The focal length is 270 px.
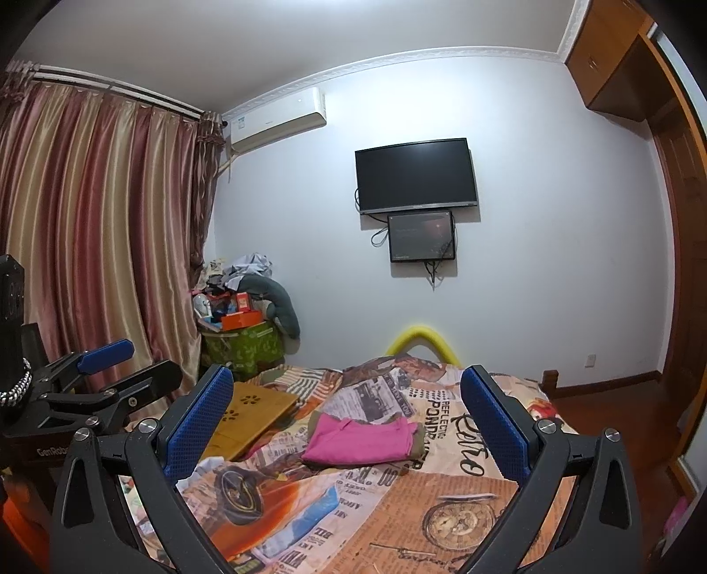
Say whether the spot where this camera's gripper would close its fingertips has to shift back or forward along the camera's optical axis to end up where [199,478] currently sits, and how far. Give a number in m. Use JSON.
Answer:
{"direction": "forward", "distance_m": 0.292}

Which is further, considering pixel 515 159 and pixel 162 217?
pixel 162 217

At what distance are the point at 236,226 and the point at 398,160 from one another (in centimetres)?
137.7

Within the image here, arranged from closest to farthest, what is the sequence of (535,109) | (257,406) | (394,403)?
(394,403) < (257,406) < (535,109)

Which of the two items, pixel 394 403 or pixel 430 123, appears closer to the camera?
pixel 394 403

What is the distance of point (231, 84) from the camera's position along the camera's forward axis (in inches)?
61.42

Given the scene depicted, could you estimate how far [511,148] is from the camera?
4.257ft

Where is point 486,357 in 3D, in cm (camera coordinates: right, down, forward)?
(89.7, 41.1, 152.7)

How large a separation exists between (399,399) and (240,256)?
1.76m

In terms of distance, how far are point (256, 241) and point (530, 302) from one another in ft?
6.51

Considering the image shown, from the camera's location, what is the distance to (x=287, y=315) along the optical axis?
184.7 cm

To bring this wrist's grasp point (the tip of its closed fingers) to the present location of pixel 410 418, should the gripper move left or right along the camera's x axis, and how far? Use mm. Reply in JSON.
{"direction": "right", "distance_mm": 189}

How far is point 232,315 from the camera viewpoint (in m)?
1.57

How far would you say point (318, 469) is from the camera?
1.772 feet

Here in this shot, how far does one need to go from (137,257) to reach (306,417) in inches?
59.72

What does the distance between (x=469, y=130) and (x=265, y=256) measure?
1.70m

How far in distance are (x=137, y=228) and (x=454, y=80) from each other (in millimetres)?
2384

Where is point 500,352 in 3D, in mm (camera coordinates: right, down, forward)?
(983, 373, 1491)

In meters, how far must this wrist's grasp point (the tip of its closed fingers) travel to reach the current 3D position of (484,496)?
0.50

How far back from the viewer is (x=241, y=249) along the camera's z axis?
208.3 centimetres

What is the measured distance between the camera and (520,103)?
1.20m

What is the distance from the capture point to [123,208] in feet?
4.11

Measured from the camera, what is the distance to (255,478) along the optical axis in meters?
0.47

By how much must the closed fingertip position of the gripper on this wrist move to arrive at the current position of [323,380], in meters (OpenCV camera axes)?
(-0.098, 0.359, 1.059)

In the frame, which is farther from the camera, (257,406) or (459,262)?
(459,262)

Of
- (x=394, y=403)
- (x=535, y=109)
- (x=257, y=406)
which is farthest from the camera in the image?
(x=535, y=109)

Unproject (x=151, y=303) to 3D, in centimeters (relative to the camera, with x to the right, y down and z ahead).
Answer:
(-127.0, 6.6, 146.5)
